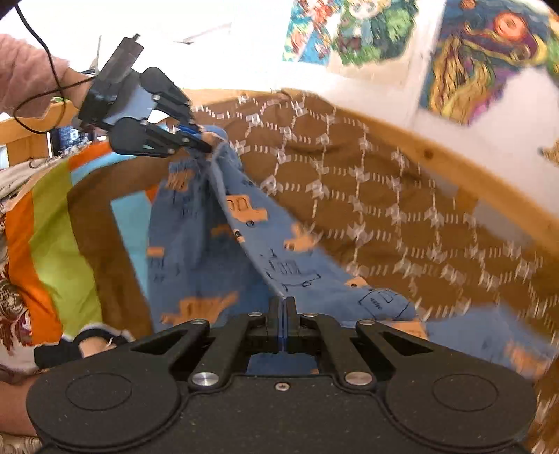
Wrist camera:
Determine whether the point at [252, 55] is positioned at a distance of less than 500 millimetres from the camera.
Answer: no
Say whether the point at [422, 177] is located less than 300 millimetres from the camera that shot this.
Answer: no
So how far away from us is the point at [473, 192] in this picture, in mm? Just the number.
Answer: 387
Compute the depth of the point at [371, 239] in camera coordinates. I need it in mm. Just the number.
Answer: 361
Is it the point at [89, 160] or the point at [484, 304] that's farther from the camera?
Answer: point at [89, 160]
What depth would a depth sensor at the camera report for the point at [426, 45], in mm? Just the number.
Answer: 397
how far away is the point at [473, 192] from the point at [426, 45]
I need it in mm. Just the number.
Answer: 355
